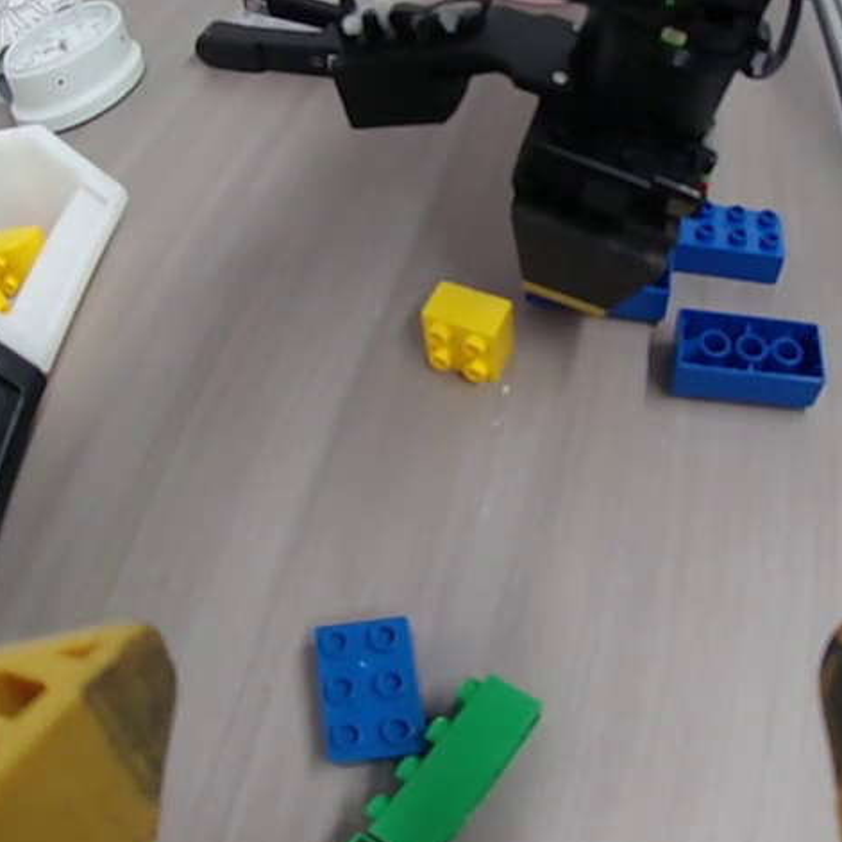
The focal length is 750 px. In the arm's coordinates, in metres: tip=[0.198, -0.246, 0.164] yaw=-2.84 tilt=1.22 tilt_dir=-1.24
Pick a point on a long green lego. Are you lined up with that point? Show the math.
Long green lego: at (447, 771)
Spot straight below the gripper: (513, 791)
Offset right in the picture ≈ -0.019 m
Offset up in the picture ≈ 0.004 m
Picture right, in the arm's axes = (cos(yaw), sin(yaw)) = (cos(-2.84), sin(-2.84)) = (-0.955, -0.297)
Picture up, in the arm's axes = (-sin(yaw), cos(yaw)) = (0.297, -0.955)
Move = offset right × picture right + offset up × picture up = -0.019 × (-0.955, -0.297) + 0.004 × (0.297, -0.955) = (0.019, 0.002) m
Target = tip + move = (0.198, -0.246) + (0.019, 0.002) = (0.217, -0.244) m
Distance to move = √(0.019² + 0.002²) = 0.019 m
Lined up (within 0.02 m)? 0.019 < 0.02, so yes
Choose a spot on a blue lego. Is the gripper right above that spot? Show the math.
Blue lego: at (367, 685)
Spot straight below the gripper: (513, 791)
Offset right in the picture ≈ -0.046 m
Offset up in the picture ≈ 0.033 m
Picture right, in the arm's axes = (cos(yaw), sin(yaw)) = (cos(-2.84), sin(-2.84)) = (-0.955, -0.297)
Picture up, in the arm's axes = (-sin(yaw), cos(yaw)) = (0.297, -0.955)
Move = offset right × picture right + offset up × picture up = -0.046 × (-0.955, -0.297) + 0.033 × (0.297, -0.955) = (0.054, -0.018) m
Target = tip + move = (0.198, -0.246) + (0.054, -0.018) = (0.252, -0.264) m
Distance to move = √(0.054² + (-0.018)²) = 0.057 m
Lined up (within 0.02 m)? 0.057 ≥ 0.02, so no
